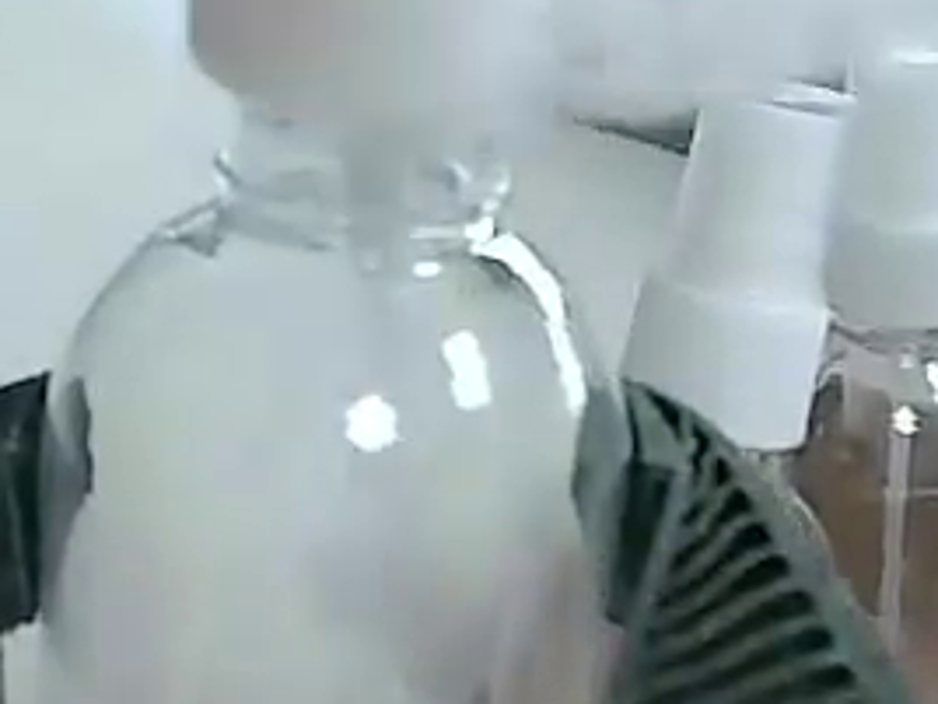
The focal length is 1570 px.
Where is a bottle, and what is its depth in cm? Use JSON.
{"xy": [337, 425], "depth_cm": 11.5}
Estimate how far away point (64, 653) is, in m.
0.123
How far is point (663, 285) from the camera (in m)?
0.199
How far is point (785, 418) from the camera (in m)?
0.195
